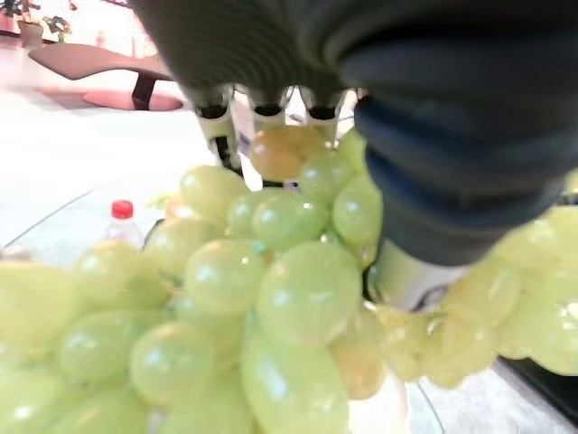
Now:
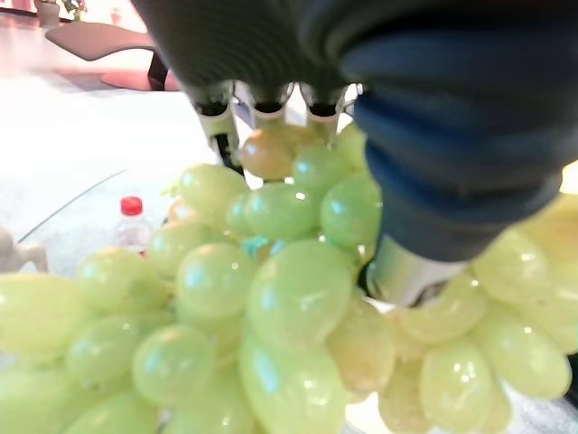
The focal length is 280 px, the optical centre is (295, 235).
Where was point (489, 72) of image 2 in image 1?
on the gripper
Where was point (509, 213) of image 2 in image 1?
on the gripper
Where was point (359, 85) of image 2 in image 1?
on the gripper
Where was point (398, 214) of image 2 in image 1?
on the gripper
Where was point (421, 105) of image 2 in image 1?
on the gripper
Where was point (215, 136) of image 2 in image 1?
on the gripper
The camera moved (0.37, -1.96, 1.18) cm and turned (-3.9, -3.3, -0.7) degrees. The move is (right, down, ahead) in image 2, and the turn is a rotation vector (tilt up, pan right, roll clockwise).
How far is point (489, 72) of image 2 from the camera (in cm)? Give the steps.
In image 1: it moves with the camera, so can't triangulate
Depth by eye ≈ 4.2 cm
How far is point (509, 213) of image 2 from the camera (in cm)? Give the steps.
In image 1: it moves with the camera, so can't triangulate
Depth by eye ≈ 5.5 cm
